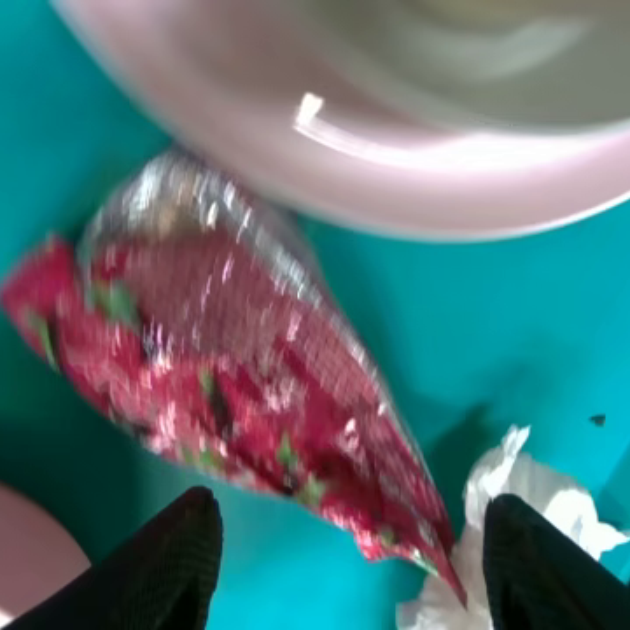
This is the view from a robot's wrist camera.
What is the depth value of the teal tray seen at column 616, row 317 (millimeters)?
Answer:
About 169 millimetres
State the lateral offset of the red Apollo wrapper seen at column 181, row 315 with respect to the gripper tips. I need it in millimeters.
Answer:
Left by 35 millimetres
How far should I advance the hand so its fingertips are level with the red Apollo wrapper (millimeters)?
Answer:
About 34 millimetres
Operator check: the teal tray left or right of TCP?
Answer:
Right
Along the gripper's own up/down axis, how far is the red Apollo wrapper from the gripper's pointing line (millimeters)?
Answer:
Up by 21 millimetres
